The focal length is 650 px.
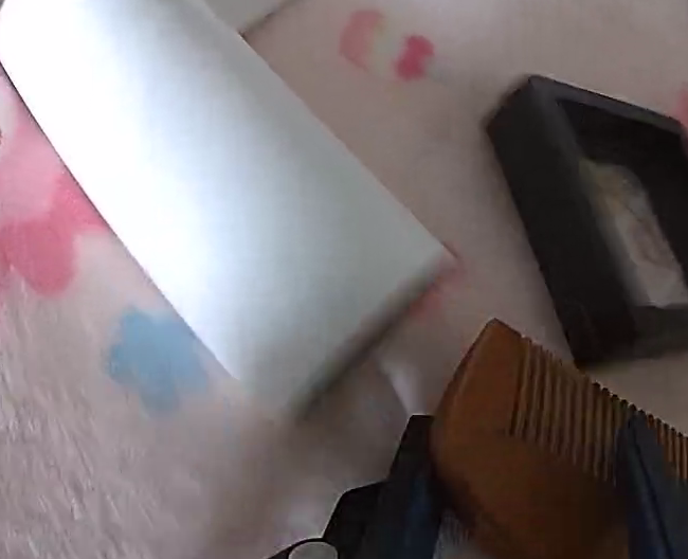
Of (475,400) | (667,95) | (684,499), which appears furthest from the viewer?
(667,95)

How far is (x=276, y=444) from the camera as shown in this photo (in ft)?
0.361

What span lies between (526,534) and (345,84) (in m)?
0.106

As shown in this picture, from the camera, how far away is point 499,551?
4.12 inches

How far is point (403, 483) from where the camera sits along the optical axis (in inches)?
3.74

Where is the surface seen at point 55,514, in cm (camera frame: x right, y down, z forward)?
(-4.8, 3.6, 9.2)

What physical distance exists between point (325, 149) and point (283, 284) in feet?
0.083

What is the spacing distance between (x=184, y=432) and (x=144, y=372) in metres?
0.012

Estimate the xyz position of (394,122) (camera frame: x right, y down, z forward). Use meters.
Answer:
(0.011, -0.036, 0.149)

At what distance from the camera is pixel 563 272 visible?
133 mm

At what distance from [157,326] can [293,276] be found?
0.110 ft

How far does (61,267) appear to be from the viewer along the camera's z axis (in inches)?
4.37

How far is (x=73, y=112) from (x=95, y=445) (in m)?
0.054

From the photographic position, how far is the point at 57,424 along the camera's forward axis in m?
0.099

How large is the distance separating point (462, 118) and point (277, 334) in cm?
8.6

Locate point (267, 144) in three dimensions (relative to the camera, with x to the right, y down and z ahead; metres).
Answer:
(-0.013, -0.021, 0.101)

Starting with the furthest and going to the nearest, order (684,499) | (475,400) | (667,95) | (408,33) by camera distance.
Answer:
1. (667,95)
2. (408,33)
3. (475,400)
4. (684,499)

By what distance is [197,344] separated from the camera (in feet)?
0.373

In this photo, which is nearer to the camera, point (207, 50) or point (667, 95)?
point (207, 50)

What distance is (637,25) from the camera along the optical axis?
193 millimetres

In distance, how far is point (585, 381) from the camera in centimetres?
11.6

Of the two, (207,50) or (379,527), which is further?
(207,50)
